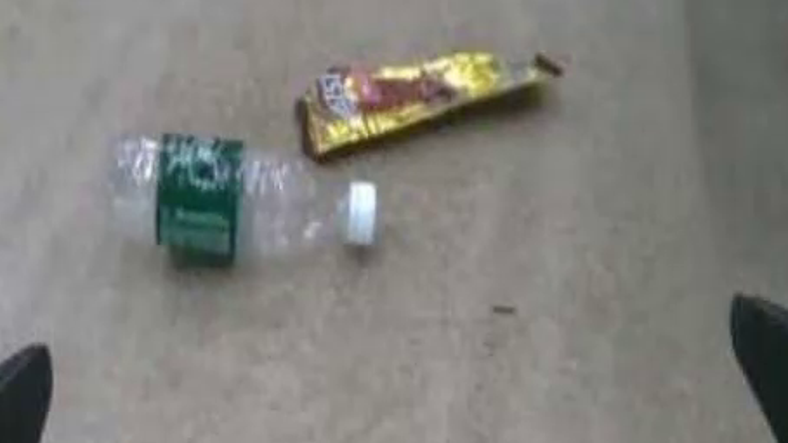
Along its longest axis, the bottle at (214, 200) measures 7.0 inches.
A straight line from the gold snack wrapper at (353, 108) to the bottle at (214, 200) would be 6.2 inches long.
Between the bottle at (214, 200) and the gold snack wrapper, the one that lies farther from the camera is the gold snack wrapper.
